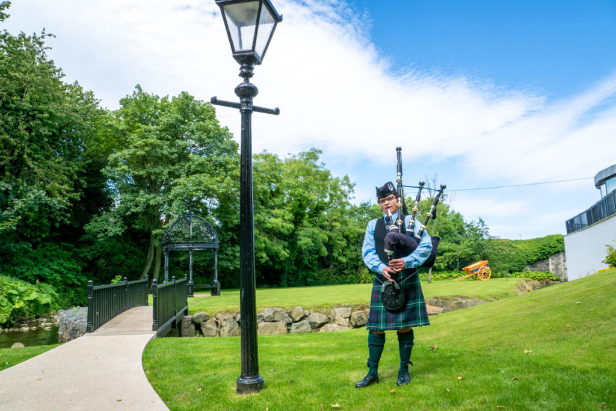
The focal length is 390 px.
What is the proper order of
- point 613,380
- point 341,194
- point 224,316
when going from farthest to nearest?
point 341,194 → point 224,316 → point 613,380

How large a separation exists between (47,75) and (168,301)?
15692 millimetres

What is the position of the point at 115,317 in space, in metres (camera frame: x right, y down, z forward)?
(-5.10, 2.96, 10.38)

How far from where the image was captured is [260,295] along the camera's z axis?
60.1 ft

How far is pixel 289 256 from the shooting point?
92.1 feet

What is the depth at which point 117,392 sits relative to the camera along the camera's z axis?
14.5 ft

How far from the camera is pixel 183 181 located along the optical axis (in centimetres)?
1939

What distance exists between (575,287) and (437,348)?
4.83m

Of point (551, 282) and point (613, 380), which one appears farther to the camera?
point (551, 282)

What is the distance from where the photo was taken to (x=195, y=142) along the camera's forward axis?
21953mm

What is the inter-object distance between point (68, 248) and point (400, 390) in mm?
22963

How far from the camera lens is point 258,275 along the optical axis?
92.9 ft

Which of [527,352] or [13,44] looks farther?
[13,44]

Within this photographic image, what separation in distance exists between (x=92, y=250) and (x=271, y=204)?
36.3 feet

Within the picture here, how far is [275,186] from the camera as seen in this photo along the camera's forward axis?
28.1m

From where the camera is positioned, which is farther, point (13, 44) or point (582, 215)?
point (582, 215)

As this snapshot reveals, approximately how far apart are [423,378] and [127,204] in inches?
776

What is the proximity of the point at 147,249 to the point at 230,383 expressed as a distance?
23.0m

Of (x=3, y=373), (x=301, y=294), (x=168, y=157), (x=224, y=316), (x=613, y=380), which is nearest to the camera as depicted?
(x=613, y=380)

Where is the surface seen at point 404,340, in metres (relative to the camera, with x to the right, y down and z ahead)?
(1.03, 1.44, 4.19)

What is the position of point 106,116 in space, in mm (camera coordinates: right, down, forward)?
(-11317, -4992, 22016)

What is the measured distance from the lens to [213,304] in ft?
43.8

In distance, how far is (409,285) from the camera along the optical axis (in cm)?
411
